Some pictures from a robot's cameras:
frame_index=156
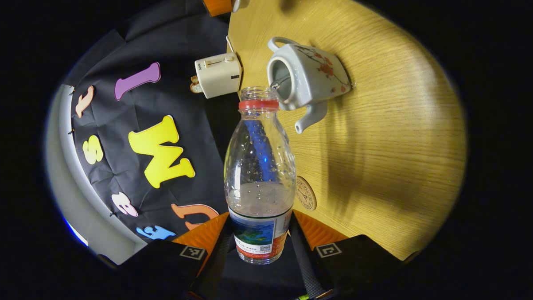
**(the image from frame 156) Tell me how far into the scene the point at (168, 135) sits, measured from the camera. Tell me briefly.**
Measured from the camera, the point at (168, 135) is 51.7cm away.

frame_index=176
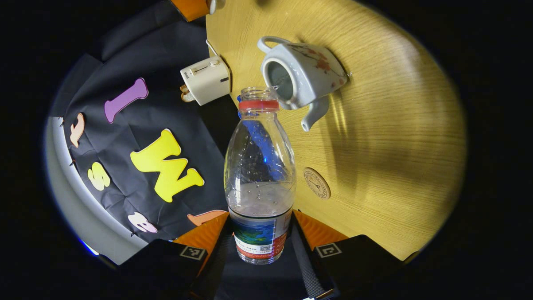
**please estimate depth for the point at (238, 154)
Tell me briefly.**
The camera is separated from the point at (238, 154) by 10.1cm.

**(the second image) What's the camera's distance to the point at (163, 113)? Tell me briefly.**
The camera depth at the point at (163, 113) is 49.7cm.

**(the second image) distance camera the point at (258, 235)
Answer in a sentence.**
Looking through the camera, the point at (258, 235) is about 10.3cm away.

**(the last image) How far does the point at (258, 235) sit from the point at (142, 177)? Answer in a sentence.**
The estimated distance from the point at (258, 235) to the point at (142, 177) is 72.2cm.

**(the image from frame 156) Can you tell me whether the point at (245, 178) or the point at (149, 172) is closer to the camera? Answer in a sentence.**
The nearer to the camera, of the point at (245, 178) and the point at (149, 172), is the point at (245, 178).

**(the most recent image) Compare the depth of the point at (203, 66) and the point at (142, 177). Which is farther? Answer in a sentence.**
Checking the point at (203, 66) against the point at (142, 177), the farther from the camera turns out to be the point at (142, 177).

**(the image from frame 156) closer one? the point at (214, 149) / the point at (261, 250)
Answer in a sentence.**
Weighing the point at (214, 149) against the point at (261, 250) for camera distance, the nearer is the point at (261, 250).

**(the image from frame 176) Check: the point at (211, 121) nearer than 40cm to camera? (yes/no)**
no

